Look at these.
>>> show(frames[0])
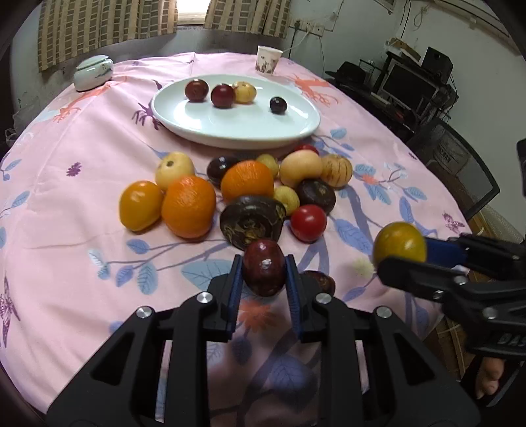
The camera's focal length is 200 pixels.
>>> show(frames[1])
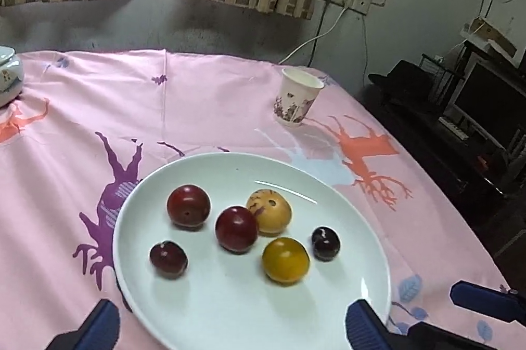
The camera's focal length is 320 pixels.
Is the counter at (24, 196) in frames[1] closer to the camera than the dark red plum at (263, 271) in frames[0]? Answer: No.
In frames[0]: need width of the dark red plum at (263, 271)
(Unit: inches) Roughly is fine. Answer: About 1 inch.
